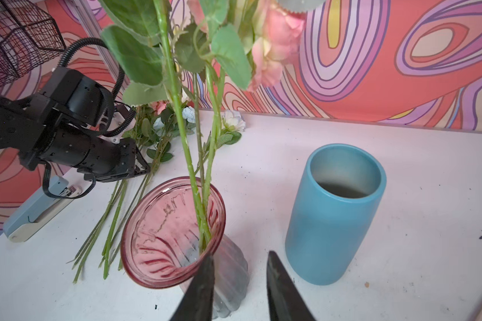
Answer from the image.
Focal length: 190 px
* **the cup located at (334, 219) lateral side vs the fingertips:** right
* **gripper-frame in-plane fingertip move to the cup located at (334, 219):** right: 0.09 m, then down: 0.05 m
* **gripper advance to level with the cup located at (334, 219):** 0.08 m
